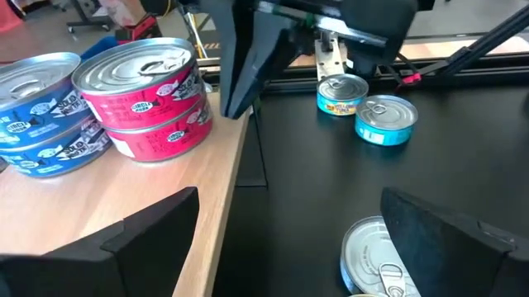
**Between the skipjack tuna can at (138, 82) and the image centre, which has the larger pixel x-coordinate, the centre or the object?**
The centre

**Suppose the gripper grabbed at its current spot and missed the blue-labelled can at (386, 114); from the camera's view, was the miss to the right or left of the blue-labelled can at (386, 114)?**
Left

**Bucketing x into two bins where bin 0 is the left half, which does the part of the silver-lidded tin at (372, 265) fall in, column 1 or column 0?**
Column 1

**Is it correct to say that the blue-labelled can at (386, 114) sits farther from the camera than the skipjack tuna can at (138, 82)?**
Yes

